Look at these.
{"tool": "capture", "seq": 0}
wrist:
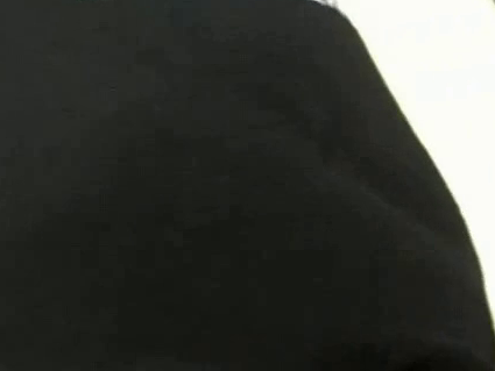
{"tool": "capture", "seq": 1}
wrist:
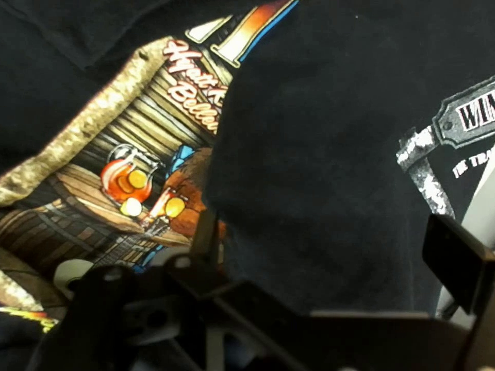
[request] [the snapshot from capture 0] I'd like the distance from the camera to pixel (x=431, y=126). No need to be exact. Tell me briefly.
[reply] I'd say 0.35 meters.
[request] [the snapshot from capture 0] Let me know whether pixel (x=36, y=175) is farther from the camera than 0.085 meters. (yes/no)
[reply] yes
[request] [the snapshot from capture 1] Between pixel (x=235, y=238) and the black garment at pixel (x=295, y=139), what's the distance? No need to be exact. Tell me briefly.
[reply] Roughly 0.06 meters in a straight line.
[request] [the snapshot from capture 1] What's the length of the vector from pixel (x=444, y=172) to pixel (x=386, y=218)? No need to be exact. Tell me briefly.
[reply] It's about 0.05 meters.
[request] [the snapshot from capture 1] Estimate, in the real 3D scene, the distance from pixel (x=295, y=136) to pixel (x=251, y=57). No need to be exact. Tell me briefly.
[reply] I get 0.05 meters.
